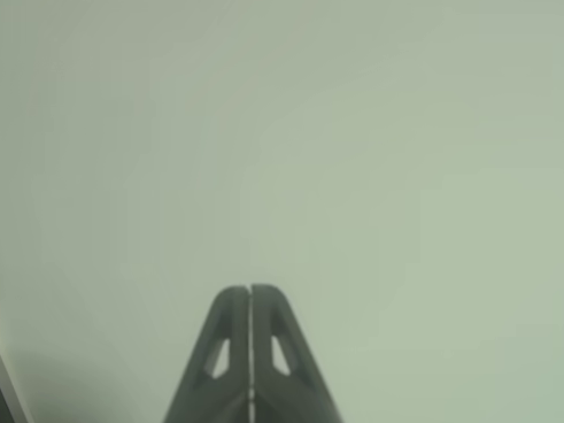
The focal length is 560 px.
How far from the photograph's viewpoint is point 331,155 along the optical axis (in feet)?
2.225

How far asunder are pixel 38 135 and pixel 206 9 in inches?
10.06

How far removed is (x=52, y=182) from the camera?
707 millimetres

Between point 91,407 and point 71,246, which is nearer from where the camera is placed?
point 71,246

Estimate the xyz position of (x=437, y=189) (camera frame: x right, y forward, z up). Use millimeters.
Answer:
(189, 692, 27)

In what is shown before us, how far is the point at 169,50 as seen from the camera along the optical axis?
2.062 ft

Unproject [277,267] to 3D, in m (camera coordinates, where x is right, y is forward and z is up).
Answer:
(-0.004, 0.751, -0.074)

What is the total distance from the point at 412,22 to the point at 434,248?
0.280 m

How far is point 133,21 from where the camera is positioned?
0.616m

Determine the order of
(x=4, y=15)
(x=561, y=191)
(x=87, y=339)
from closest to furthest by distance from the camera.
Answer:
(x=4, y=15), (x=561, y=191), (x=87, y=339)

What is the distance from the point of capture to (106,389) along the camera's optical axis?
872mm

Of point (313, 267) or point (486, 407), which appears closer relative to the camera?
point (313, 267)

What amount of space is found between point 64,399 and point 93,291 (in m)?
0.239

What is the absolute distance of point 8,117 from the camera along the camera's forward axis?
669 millimetres

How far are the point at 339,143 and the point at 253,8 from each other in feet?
0.580

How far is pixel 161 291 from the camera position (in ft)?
2.548

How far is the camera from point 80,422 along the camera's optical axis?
2.988ft

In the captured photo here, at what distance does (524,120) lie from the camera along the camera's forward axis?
25.60 inches

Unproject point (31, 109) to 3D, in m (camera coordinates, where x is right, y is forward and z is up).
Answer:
(-0.295, 0.664, 0.121)

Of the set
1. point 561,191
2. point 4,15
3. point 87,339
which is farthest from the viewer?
point 87,339

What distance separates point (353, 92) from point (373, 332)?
34.4 cm

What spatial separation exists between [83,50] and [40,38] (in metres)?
0.048

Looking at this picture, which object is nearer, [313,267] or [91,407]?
[313,267]
